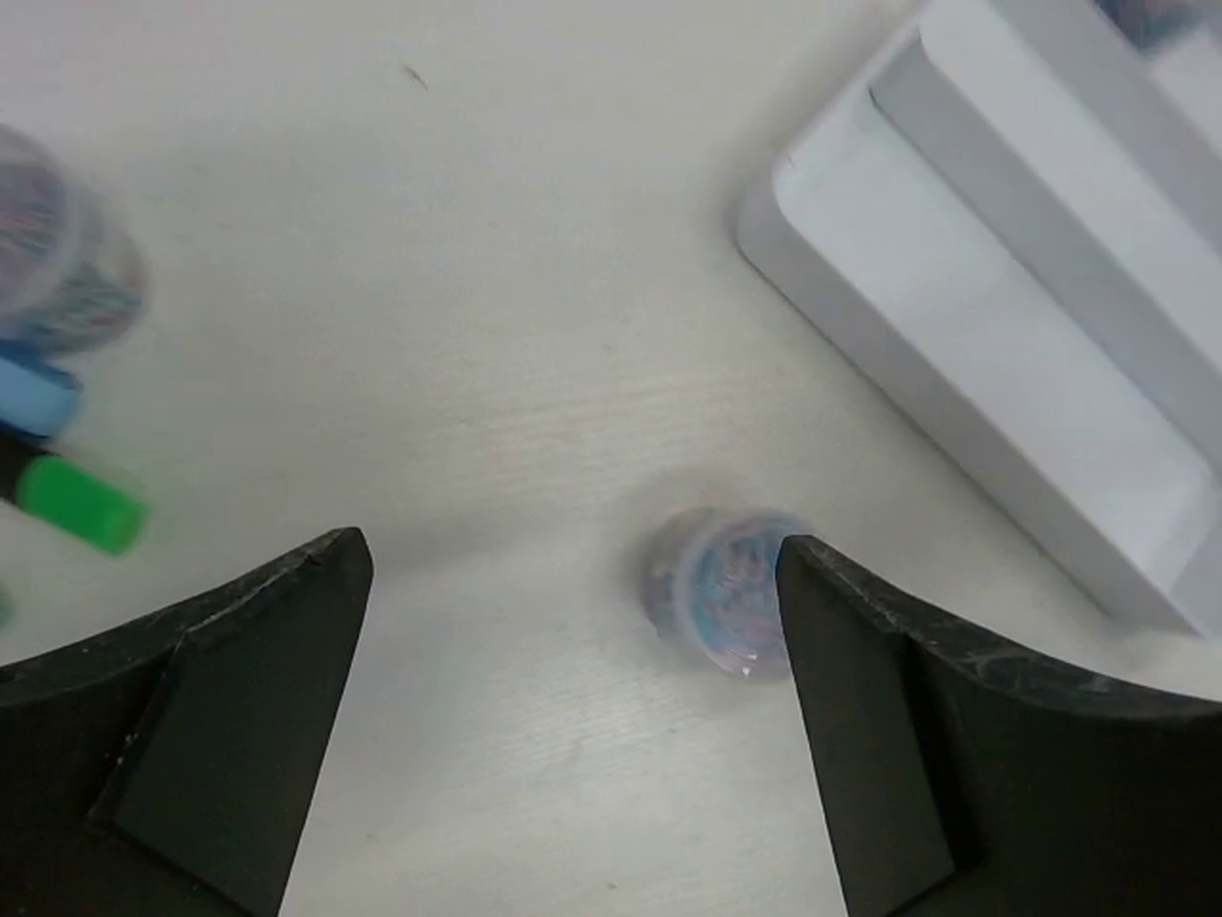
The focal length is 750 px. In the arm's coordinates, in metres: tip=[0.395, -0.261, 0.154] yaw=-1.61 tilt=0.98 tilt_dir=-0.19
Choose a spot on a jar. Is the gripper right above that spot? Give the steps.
Jar: pixel (726, 595)
Where the gripper would land: (507, 539)
Gap right in the image: about 0.069 m
Gap up in the image: about -0.018 m
Image right, in the arm's axes = (cos(yaw), sin(yaw)) = (cos(-1.61), sin(-1.61)) = (-0.039, -0.999)
Image up, in the arm's axes = (-sin(yaw), cos(yaw)) = (0.999, -0.039)
Move = gap right * image right + gap up * image up = 0.069 * (-0.039, -0.999) + (-0.018) * (0.999, -0.039) = (-0.021, -0.068) m
New position = tip + move = (0.395, -0.261) + (-0.021, -0.068) = (0.374, -0.329) m
Distance to move = sqrt((-0.021)^2 + (-0.068)^2) = 0.071 m
Lined up (within 0.02 m)? 0.071 >= 0.02, so no
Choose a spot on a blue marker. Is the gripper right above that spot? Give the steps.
Blue marker: pixel (39, 400)
Where the gripper would land: (507, 539)
Gap right in the image: about -0.157 m
Gap up in the image: about 0.046 m
Image right, in the arm's axes = (cos(yaw), sin(yaw)) = (cos(-1.61), sin(-1.61)) = (-0.039, -0.999)
Image up, in the arm's axes = (-sin(yaw), cos(yaw)) = (0.999, -0.039)
Move = gap right * image right + gap up * image up = -0.157 * (-0.039, -0.999) + 0.046 * (0.999, -0.039) = (0.052, 0.155) m
New position = tip + move = (0.395, -0.261) + (0.052, 0.155) = (0.447, -0.106) m
Distance to move = sqrt(0.052^2 + 0.155^2) = 0.163 m
Lined up (within 0.02 m)? 0.163 >= 0.02, so no
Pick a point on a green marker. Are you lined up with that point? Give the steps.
Green marker: pixel (77, 501)
Where the gripper would land: (507, 539)
Gap right in the image: about -0.142 m
Gap up in the image: about 0.012 m
Image right, in the arm's axes = (cos(yaw), sin(yaw)) = (cos(-1.61), sin(-1.61)) = (-0.039, -0.999)
Image up, in the arm's axes = (-sin(yaw), cos(yaw)) = (0.999, -0.039)
Move = gap right * image right + gap up * image up = -0.142 * (-0.039, -0.999) + 0.012 * (0.999, -0.039) = (0.018, 0.141) m
New position = tip + move = (0.395, -0.261) + (0.018, 0.141) = (0.413, -0.120) m
Distance to move = sqrt(0.018^2 + 0.141^2) = 0.142 m
Lined up (within 0.02 m)? 0.142 >= 0.02, so no
